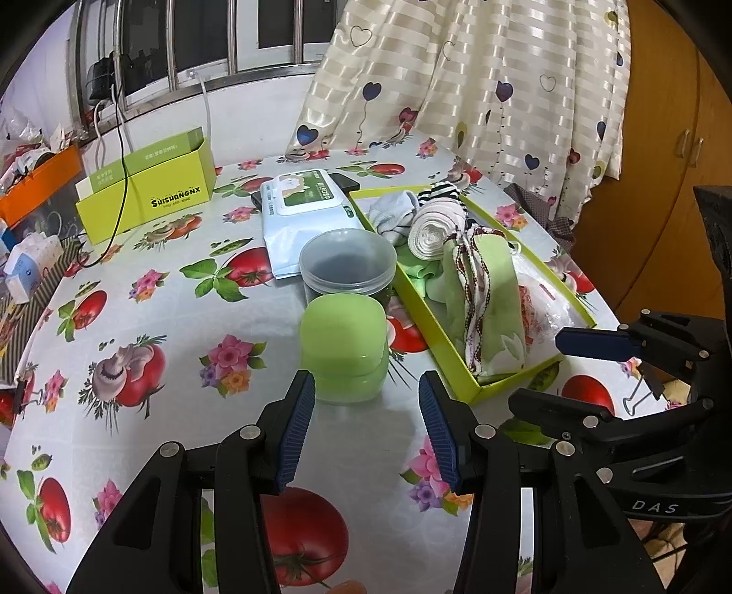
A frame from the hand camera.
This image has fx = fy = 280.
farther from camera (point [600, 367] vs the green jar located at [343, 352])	point [600, 367]
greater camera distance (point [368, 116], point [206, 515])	point [368, 116]
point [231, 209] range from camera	0.378 m
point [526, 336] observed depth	0.206 m
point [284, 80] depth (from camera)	0.428 m
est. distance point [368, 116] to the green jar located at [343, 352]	0.571 m
